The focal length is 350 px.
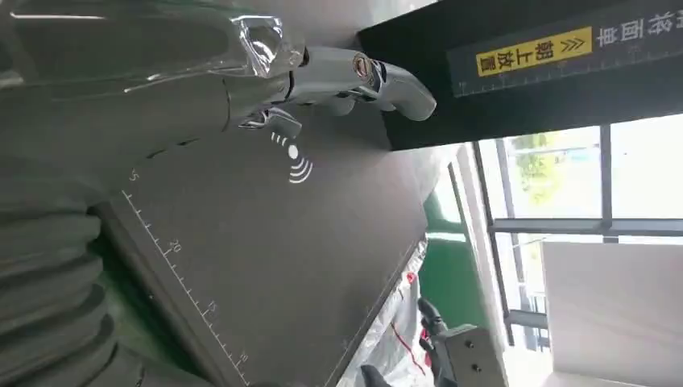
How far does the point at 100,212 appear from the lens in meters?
0.174

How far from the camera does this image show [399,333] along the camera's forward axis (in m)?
0.447
